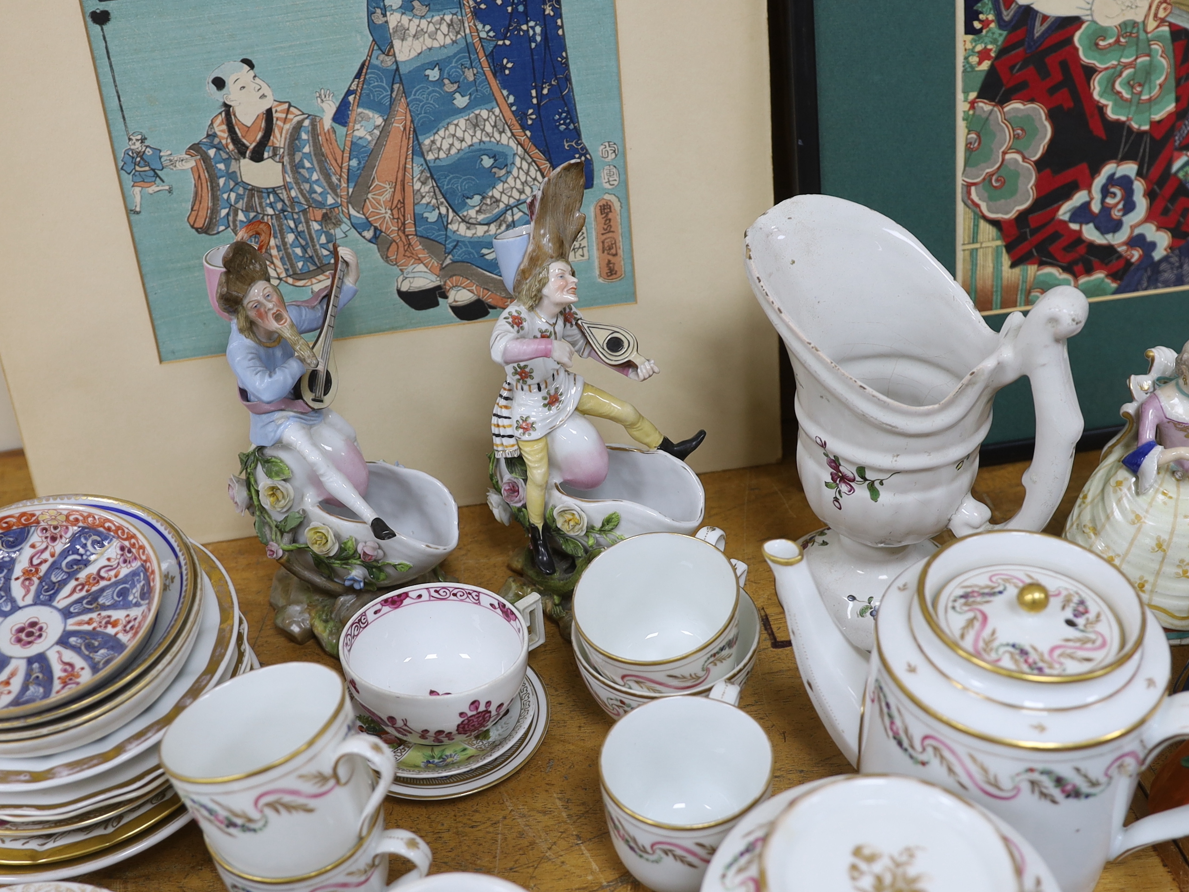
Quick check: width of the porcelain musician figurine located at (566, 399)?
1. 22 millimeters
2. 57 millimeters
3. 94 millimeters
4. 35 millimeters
3.
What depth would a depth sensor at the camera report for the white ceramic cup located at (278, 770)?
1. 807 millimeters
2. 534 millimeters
2.
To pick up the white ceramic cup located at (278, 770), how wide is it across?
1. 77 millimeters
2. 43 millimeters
1.
